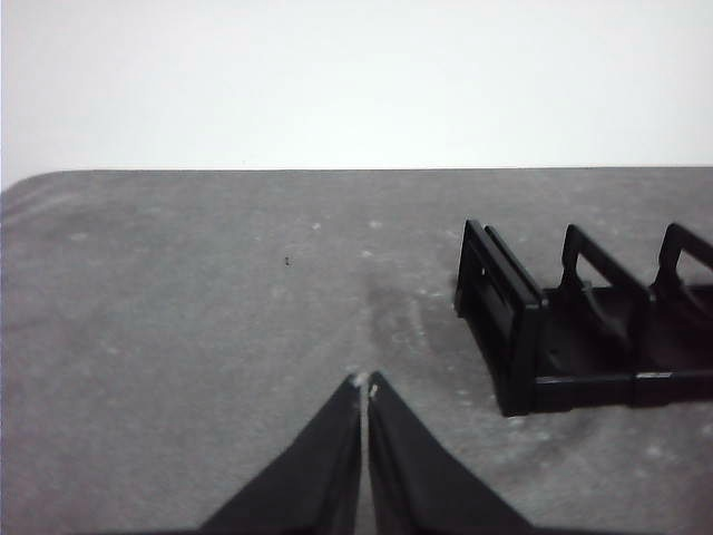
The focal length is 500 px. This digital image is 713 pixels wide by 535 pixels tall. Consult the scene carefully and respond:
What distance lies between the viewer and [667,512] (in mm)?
249

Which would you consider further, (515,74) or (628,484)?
(515,74)

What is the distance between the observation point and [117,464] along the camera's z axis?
26.8 centimetres

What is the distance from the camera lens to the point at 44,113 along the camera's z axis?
65.4 centimetres

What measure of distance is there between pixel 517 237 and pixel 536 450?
29.3cm

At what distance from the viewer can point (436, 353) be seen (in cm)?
35.5

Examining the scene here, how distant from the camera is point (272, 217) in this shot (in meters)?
0.565

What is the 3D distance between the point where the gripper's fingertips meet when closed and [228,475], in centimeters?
17.5

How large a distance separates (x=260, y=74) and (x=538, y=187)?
39.2cm

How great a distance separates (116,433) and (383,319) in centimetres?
19.5

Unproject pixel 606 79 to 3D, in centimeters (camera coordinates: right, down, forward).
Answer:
(32.8, -25.6, 69.1)

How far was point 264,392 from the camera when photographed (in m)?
0.317

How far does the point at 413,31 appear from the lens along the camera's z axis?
64.1cm

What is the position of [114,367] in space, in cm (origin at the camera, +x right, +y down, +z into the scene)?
(-16.6, 6.6, 33.7)

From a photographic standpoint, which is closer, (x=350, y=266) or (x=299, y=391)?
(x=299, y=391)

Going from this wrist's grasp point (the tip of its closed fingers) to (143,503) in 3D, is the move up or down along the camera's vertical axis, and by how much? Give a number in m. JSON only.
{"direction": "down", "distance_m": 0.085}

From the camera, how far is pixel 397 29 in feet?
2.093

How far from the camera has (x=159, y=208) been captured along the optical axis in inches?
22.88

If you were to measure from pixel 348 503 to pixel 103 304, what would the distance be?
14.46 inches

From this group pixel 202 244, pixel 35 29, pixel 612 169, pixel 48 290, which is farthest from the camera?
pixel 612 169

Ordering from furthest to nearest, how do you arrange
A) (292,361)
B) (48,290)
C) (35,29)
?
(35,29) → (48,290) → (292,361)

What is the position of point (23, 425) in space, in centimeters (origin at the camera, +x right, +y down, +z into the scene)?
(-19.6, 9.0, 29.1)

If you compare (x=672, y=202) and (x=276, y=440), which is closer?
(x=276, y=440)

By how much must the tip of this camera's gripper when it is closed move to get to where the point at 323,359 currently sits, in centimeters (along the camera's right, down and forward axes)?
(-2.9, 3.3, 22.5)

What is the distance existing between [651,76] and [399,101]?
1.134 feet

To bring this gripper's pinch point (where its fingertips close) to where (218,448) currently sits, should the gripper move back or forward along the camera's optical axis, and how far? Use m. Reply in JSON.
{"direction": "forward", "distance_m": 0.156}

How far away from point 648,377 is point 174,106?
61.6cm
